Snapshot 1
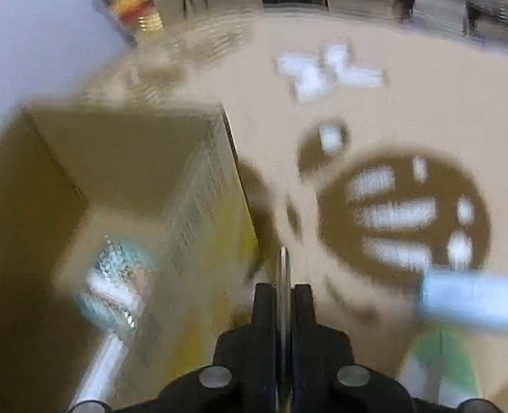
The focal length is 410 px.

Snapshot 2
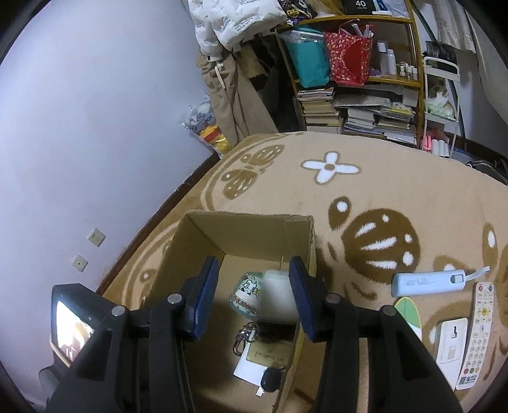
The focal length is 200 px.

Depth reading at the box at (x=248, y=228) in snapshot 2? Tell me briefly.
8.1 inches, roughly.
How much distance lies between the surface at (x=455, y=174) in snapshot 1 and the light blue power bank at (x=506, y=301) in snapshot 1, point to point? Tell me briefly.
Approximately 4.4 inches.
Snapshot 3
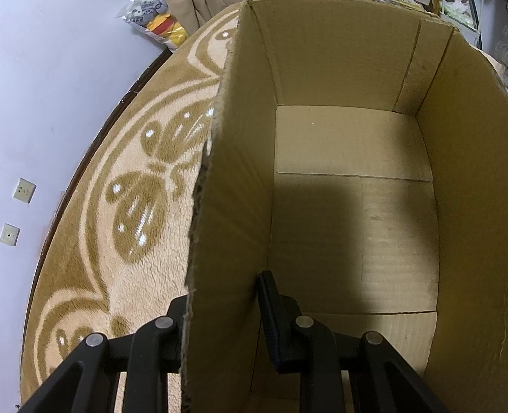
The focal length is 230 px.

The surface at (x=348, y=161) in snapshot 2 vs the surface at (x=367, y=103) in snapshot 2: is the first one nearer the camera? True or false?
True
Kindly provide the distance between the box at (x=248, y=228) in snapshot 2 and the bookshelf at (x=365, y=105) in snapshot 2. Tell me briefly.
I'd say 37.6 inches.
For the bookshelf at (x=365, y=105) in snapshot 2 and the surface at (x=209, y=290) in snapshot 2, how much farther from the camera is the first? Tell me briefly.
25.9 inches farther.
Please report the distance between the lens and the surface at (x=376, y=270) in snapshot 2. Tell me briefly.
I'd say 7.9 inches.
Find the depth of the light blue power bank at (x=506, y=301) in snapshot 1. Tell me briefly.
Maybe 7.2 inches.
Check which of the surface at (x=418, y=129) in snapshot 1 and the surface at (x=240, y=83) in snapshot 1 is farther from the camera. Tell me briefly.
It would be the surface at (x=240, y=83) in snapshot 1.
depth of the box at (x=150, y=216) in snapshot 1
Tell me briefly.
It's roughly 11.0 inches from the lens.
